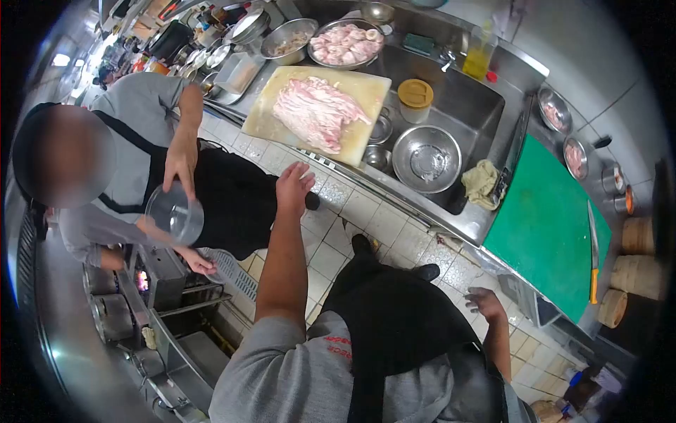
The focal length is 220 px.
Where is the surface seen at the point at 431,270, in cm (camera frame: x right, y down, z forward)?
(59.4, 37.1, 125.0)

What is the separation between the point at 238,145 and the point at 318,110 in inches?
57.03

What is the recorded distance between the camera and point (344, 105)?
576 millimetres

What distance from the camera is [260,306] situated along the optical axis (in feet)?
1.136

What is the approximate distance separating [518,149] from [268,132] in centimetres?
79.3

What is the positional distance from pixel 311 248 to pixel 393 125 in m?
0.971

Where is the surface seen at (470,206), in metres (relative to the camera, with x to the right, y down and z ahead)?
(0.354, -0.015, 0.503)

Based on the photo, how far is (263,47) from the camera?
2.152 feet

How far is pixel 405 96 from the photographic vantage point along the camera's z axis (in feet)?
2.369

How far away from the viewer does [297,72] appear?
651 millimetres

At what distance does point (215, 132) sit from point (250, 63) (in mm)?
1419

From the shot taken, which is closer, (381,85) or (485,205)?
(485,205)

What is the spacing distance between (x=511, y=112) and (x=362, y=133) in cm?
50.9

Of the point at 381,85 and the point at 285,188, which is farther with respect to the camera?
the point at 381,85

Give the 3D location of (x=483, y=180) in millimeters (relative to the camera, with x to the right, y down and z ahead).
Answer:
(375, -83, 466)

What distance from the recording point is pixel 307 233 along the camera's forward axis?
4.916ft

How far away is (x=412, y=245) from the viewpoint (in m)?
1.303

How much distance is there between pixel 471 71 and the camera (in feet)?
1.648

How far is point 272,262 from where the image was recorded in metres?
0.389

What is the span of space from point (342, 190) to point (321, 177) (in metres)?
0.177
